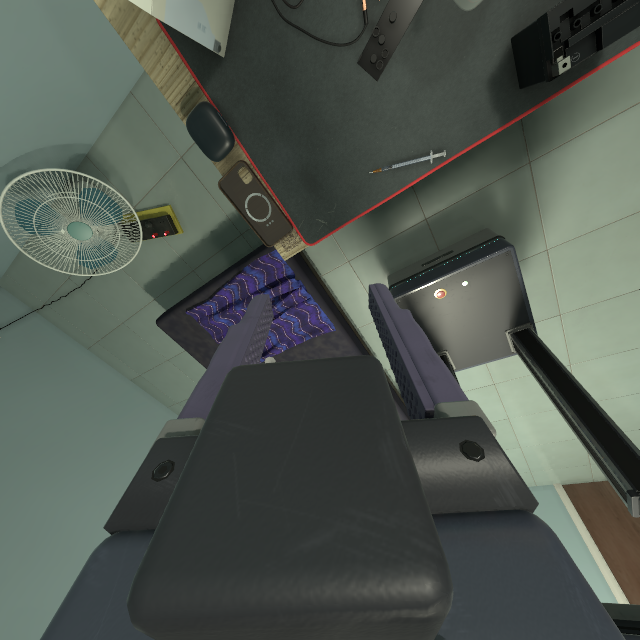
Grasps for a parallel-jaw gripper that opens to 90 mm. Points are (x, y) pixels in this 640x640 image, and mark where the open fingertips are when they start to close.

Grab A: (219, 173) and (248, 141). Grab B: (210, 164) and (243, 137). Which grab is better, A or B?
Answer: B

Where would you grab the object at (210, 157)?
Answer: [[192, 107], [234, 156]]

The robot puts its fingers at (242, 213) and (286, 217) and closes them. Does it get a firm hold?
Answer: No

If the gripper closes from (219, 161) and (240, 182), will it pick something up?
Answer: No

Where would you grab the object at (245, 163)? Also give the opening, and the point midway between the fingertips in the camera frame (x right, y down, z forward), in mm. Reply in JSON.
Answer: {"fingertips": [[242, 220], [274, 192]], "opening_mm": 90, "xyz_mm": [-121, -219, 493]}

